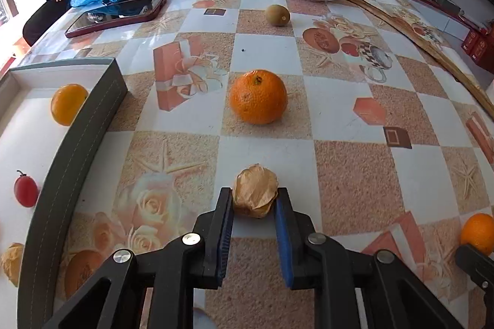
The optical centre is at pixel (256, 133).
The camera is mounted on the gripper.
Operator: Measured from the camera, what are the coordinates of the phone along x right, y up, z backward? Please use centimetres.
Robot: (-19.2, 17.2, -24.9)
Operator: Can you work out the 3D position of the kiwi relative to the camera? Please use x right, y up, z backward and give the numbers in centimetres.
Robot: (2.7, 13.2, -22.2)
